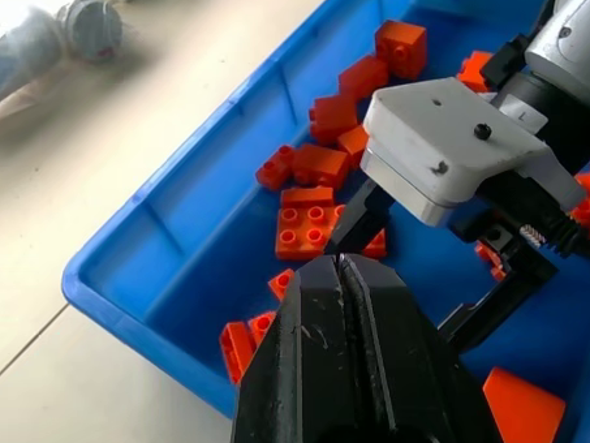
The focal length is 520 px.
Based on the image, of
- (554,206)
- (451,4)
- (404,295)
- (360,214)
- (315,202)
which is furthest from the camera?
(451,4)

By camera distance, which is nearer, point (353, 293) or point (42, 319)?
point (353, 293)

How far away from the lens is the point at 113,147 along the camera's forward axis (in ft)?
1.208

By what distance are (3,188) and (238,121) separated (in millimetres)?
201

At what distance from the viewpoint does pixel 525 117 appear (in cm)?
19.2

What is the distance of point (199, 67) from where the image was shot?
403 mm

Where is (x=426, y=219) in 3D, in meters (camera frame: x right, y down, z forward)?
(0.042, 0.000, 0.165)

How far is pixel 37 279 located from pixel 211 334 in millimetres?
123

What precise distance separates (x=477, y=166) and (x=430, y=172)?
0.013 meters

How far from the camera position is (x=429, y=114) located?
162 mm

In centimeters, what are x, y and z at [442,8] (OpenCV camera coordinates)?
(10.7, -15.5, 37.8)

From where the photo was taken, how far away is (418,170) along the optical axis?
0.520ft

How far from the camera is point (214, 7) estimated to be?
0.452 metres

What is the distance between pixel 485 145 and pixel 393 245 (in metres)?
0.120

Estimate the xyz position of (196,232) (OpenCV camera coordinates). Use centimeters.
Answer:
(-5.5, 0.6, 28.3)

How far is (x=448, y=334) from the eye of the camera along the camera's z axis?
20.2 cm

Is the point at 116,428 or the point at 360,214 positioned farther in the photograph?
the point at 116,428

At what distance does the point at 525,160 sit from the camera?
162 millimetres

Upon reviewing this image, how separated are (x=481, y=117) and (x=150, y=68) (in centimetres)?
31.9

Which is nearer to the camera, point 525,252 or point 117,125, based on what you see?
point 525,252

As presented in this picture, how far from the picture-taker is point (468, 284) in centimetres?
24.9

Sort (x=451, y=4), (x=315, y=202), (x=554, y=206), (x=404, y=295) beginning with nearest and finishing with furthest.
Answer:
(x=404, y=295)
(x=554, y=206)
(x=315, y=202)
(x=451, y=4)

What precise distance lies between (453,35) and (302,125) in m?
0.131
